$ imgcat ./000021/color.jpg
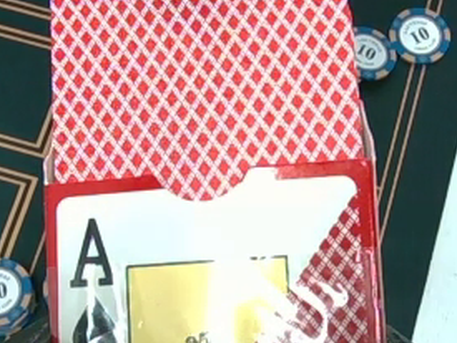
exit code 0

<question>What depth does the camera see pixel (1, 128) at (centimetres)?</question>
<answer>~42.2 cm</answer>
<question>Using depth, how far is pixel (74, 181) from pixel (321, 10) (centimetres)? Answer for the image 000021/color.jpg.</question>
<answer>~6.1 cm</answer>
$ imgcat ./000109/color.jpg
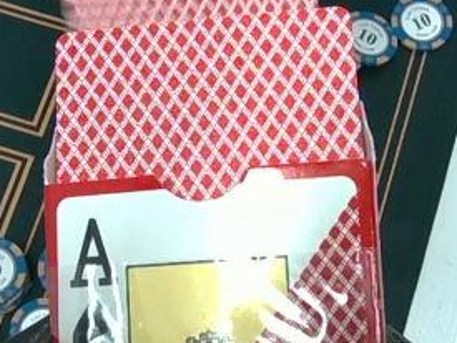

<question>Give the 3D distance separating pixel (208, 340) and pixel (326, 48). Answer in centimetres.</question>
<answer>~6.4 cm</answer>
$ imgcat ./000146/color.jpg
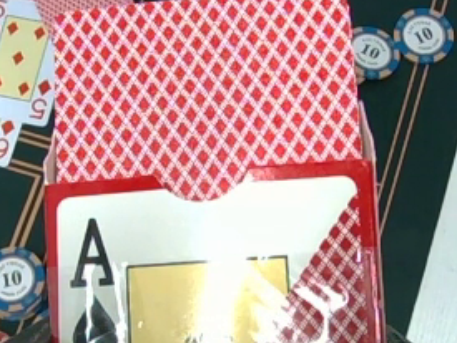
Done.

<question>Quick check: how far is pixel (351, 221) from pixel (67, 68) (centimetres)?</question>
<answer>~6.8 cm</answer>
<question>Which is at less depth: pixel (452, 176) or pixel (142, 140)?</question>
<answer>pixel (142, 140)</answer>
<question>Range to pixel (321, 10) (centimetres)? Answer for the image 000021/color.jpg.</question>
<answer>~13.9 cm</answer>
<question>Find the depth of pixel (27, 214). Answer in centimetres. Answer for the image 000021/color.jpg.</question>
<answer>~40.3 cm</answer>
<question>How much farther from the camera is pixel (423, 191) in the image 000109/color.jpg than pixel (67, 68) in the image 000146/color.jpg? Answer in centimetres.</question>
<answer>26.4 cm</answer>
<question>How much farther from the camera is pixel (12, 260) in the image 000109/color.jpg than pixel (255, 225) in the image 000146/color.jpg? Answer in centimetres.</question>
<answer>24.8 cm</answer>
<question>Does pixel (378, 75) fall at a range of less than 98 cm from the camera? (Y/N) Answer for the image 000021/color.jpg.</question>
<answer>Y</answer>
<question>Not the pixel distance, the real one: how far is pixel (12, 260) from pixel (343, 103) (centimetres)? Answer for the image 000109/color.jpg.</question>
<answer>~29.2 cm</answer>
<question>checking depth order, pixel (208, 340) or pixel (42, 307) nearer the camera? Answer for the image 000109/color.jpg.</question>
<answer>pixel (208, 340)</answer>
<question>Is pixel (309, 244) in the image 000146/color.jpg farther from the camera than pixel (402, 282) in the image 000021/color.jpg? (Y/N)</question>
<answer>N</answer>
